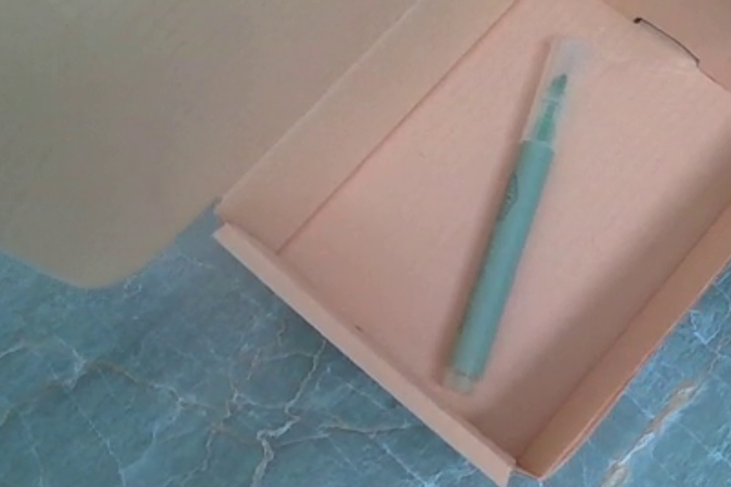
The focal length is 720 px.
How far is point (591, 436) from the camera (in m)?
0.221
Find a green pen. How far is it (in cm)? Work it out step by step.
Position in the image: (509, 221)
Opposite edges: (459, 387), (571, 44)
Apparent span = √((571 - 459)² + (387 - 44)²) = 361 px
Actual span ≈ 12.1 cm
Distance = focal length · actual span / apparent span = 720 · 12.1 / 361 = 24.1 cm
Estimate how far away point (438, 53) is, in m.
0.225
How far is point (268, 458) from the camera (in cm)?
22.4
